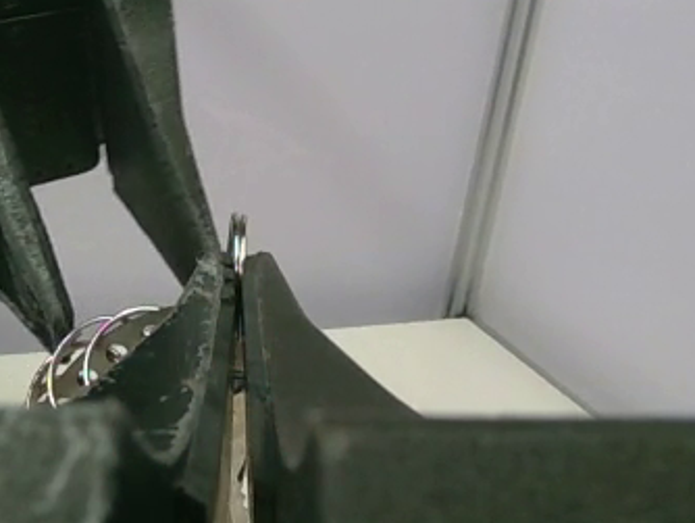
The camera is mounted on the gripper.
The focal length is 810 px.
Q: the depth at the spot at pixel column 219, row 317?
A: About 11 cm.
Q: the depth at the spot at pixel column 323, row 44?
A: About 87 cm.
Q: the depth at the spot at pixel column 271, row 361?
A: About 9 cm.
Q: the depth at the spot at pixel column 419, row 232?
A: About 105 cm.
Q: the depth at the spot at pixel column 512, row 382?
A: About 93 cm.
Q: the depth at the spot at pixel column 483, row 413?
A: About 86 cm.
